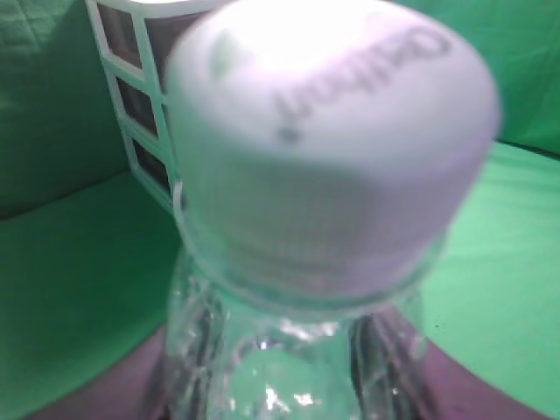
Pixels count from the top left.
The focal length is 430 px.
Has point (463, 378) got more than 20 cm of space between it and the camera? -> No
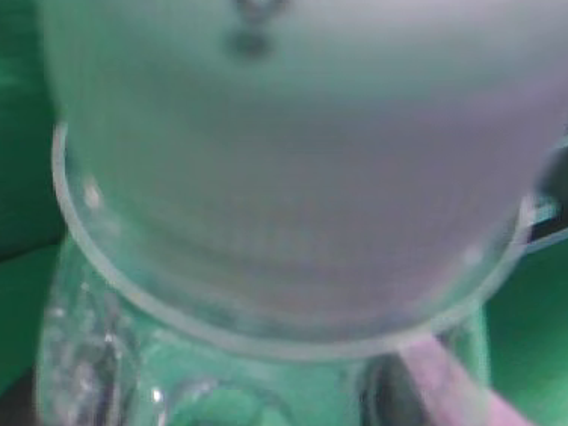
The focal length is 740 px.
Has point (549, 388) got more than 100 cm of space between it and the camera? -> No
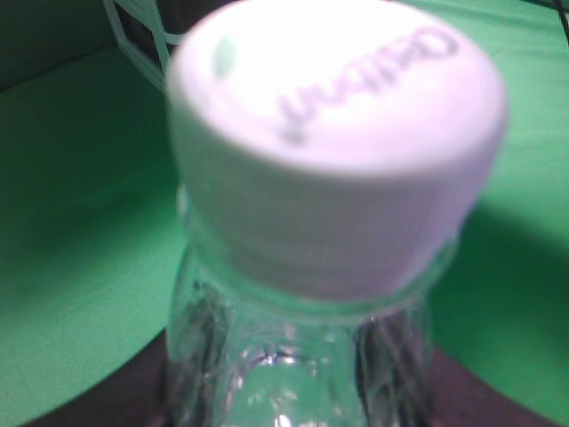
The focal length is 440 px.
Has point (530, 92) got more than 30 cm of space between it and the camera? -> Yes
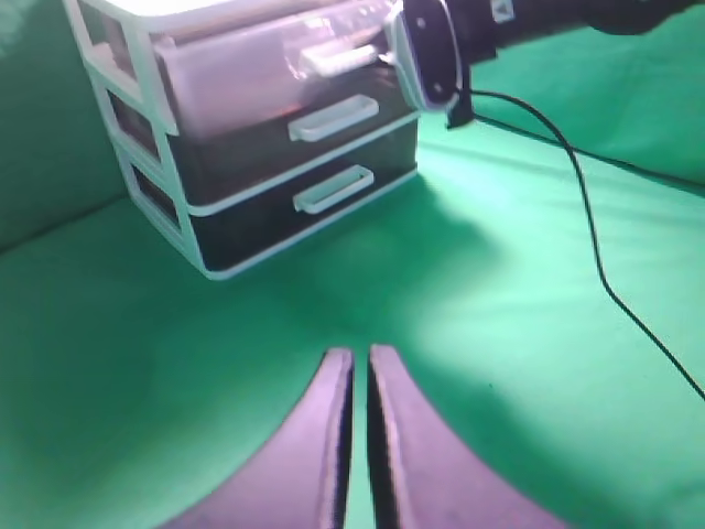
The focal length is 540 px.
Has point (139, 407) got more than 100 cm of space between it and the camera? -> No
